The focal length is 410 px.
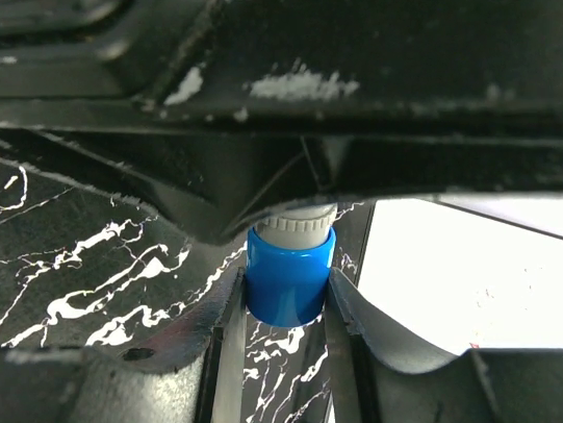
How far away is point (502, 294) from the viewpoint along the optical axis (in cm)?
50.1

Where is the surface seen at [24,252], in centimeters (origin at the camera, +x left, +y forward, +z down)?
(18.4, 29.2, 2.9)

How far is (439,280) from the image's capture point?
497 mm

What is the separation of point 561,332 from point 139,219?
0.517m

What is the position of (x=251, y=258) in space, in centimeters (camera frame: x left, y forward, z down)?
(0.9, 12.4, 1.4)

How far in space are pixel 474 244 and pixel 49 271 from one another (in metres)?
0.467

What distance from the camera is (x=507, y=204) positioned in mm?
586

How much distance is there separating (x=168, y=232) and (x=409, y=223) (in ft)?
0.985

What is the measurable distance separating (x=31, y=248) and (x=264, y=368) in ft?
0.876

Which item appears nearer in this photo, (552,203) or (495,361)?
(495,361)

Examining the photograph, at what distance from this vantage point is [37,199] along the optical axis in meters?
0.299

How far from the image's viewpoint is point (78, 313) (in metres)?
0.314

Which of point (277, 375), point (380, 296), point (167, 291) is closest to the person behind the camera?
point (167, 291)

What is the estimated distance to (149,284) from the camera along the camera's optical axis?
0.352 metres

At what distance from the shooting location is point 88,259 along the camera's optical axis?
0.320 metres

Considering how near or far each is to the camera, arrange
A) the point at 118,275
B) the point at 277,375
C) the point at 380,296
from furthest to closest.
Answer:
the point at 380,296, the point at 277,375, the point at 118,275

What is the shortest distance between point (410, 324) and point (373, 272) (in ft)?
0.251

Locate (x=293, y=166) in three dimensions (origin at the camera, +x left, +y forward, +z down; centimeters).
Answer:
(-0.2, 6.8, -0.7)

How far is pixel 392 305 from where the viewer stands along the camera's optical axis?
0.485 m

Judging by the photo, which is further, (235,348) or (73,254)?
(73,254)

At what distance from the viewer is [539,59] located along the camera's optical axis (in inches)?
1.21

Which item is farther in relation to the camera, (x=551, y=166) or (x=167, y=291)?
(x=167, y=291)

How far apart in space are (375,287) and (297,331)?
4.29 inches
